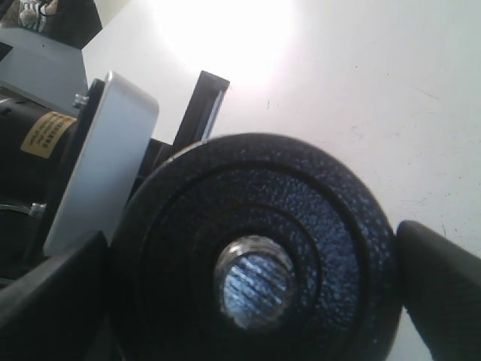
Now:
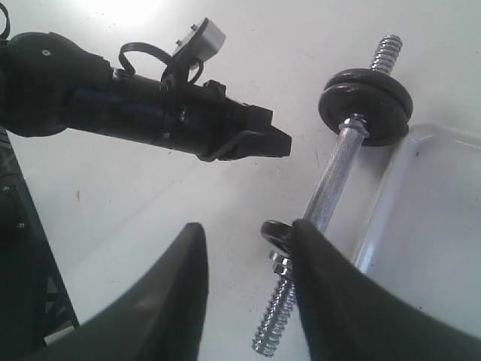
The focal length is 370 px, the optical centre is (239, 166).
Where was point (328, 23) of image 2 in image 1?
[459, 55]
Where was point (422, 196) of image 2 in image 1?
out of view
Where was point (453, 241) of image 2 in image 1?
out of view
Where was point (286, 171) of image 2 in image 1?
hidden
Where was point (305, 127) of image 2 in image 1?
[428, 188]
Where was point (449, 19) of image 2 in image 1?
out of view
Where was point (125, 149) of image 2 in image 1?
hidden
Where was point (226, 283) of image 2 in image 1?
out of view
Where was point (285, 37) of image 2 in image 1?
[400, 74]
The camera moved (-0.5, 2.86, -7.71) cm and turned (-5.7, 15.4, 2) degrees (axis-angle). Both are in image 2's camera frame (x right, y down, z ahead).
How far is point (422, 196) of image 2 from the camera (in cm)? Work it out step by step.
In image 1: out of view, so can't triangulate
Estimated depth ≈ 39.6 cm
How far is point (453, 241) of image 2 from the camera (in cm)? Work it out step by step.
In image 1: out of view, so can't triangulate
Estimated depth ≈ 37.0 cm
